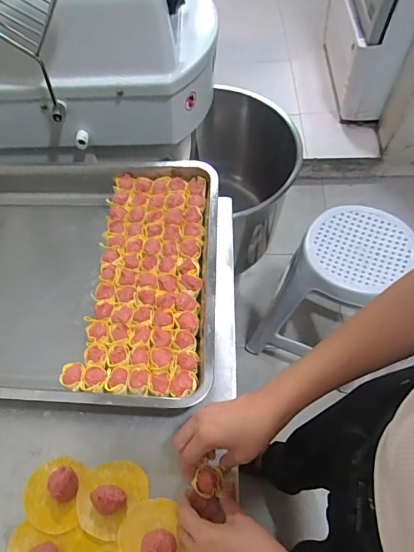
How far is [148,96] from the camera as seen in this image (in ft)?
2.448

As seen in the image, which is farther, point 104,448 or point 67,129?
point 67,129

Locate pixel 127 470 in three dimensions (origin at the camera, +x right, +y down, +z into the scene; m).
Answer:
(-0.096, 0.233, 0.439)

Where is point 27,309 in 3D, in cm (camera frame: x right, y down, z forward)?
(-27.6, 5.3, 57.8)

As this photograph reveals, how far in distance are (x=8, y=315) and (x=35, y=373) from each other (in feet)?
0.418

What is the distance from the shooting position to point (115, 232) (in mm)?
605

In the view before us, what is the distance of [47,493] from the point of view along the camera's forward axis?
16.33 inches

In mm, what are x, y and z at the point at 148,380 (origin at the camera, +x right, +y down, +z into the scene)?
(-75, 131, 474)

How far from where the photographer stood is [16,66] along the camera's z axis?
2.263 ft

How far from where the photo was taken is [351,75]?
1.624m

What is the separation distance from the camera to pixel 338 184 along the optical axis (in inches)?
70.48

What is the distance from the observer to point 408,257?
102.9 cm

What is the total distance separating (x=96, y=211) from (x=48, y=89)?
0.791ft

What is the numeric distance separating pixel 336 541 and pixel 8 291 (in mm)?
886

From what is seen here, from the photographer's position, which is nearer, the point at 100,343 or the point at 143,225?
the point at 100,343

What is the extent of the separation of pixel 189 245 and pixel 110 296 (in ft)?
0.447

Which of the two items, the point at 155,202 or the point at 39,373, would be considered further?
the point at 155,202

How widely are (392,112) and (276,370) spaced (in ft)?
3.314

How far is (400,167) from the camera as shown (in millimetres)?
1755

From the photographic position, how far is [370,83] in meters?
1.661

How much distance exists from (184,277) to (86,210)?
23.3 centimetres

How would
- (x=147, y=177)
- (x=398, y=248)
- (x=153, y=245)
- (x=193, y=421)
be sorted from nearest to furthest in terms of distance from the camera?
(x=193, y=421) → (x=153, y=245) → (x=147, y=177) → (x=398, y=248)

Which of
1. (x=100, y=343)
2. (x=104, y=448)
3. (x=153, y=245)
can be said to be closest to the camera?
(x=104, y=448)
